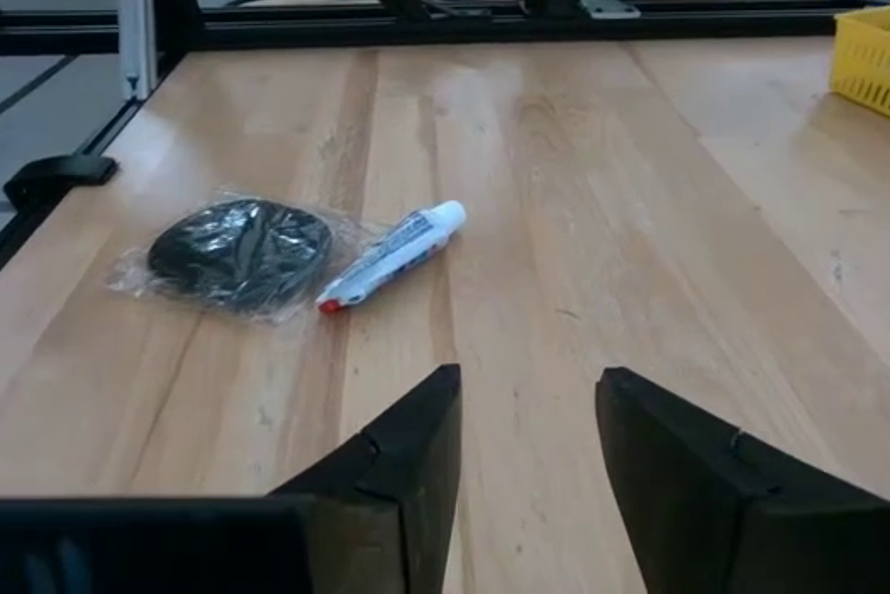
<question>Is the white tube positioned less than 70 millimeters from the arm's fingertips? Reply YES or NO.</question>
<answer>NO</answer>
